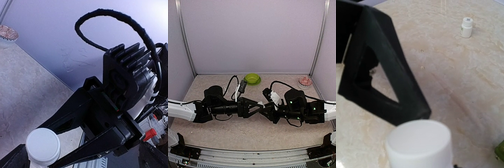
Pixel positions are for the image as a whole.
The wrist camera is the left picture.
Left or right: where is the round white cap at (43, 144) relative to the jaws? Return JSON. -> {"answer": "left"}
